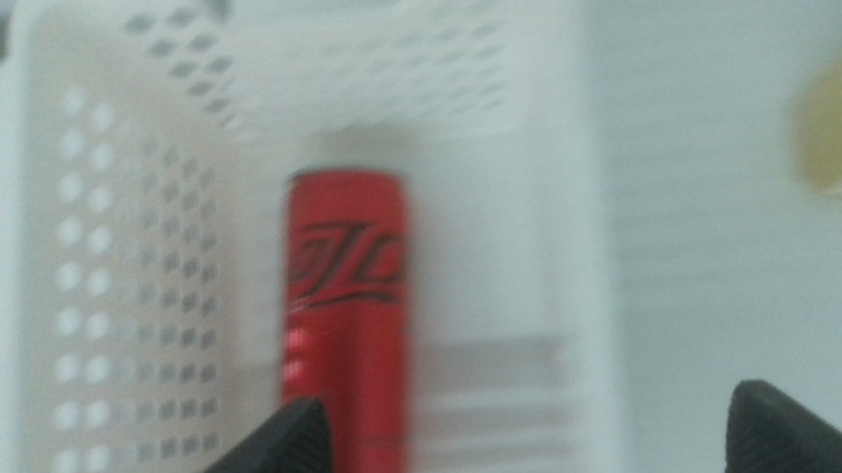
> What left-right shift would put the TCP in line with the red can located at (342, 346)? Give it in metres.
0.064 metres to the left.
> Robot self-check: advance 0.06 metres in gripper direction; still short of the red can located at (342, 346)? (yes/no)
yes
